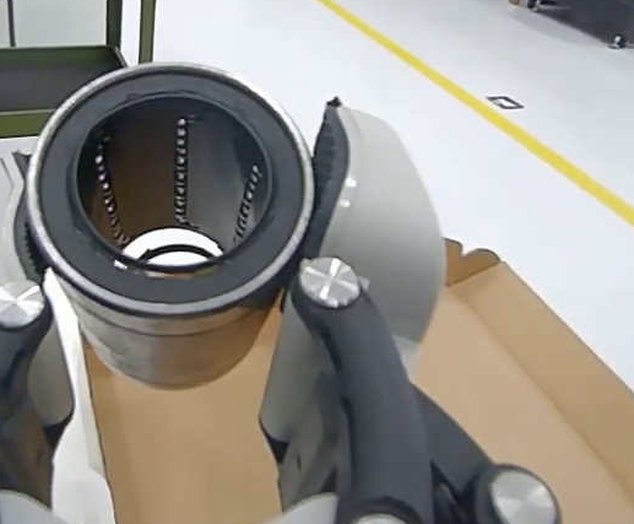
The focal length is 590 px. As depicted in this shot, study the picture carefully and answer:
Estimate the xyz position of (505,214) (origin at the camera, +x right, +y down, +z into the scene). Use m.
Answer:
(0.554, -0.147, 1.904)

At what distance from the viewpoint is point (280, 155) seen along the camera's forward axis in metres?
0.11

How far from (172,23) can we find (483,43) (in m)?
1.61

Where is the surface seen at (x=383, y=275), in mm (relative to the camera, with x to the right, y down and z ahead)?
(10, 2, 105)

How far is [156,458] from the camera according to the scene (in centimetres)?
45.9

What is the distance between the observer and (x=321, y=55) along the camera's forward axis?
2641 mm

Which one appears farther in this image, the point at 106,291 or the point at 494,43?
the point at 494,43

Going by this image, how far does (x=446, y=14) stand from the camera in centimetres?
341.4

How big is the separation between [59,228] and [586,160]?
2419 millimetres

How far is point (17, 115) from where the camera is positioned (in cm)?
102.7

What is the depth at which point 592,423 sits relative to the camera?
57.4cm

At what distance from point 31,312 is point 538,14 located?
411.4cm

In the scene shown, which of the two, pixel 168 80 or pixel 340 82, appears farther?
pixel 340 82

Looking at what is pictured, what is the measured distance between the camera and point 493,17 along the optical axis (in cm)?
344.8

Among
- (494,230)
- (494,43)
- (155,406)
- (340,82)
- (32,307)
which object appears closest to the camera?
(32,307)

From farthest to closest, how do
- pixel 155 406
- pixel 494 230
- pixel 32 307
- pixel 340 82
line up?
pixel 340 82 > pixel 494 230 > pixel 155 406 > pixel 32 307

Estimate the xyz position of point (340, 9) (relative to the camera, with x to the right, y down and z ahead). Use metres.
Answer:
(0.133, -1.396, 3.191)

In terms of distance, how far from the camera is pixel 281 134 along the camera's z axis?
0.11 metres

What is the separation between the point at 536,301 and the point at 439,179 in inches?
54.40

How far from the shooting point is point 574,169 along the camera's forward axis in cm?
218.2

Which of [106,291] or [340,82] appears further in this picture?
[340,82]

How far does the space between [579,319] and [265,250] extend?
5.346 feet

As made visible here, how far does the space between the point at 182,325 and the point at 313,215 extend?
3.0 centimetres
